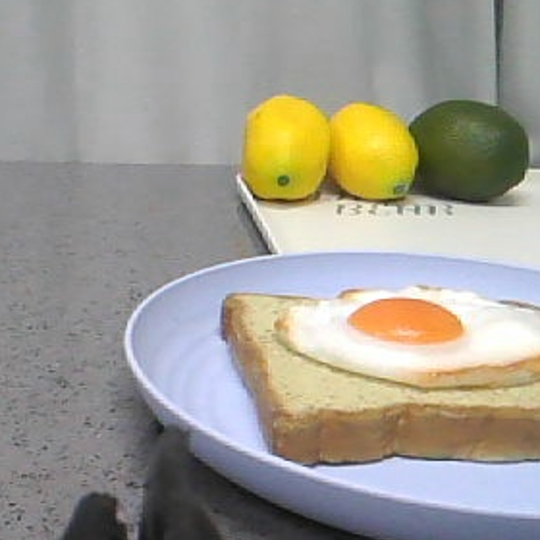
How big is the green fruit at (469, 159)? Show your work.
Actual span ~ 6.7 cm
Opposite edges: (469, 101), (469, 199)
Span in pixels = 199 - 101 = 98 px
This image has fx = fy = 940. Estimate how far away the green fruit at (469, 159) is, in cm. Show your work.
Depth = focal length * actual span / span in pixels = 940 * 6.7 / 98 = 64.3 cm
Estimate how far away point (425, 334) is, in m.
0.335
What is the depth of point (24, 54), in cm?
73.9
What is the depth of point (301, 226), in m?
0.595
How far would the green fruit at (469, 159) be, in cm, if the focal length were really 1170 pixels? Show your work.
Depth = focal length * actual span / span in pixels = 1170 * 6.7 / 98 = 80.0 cm
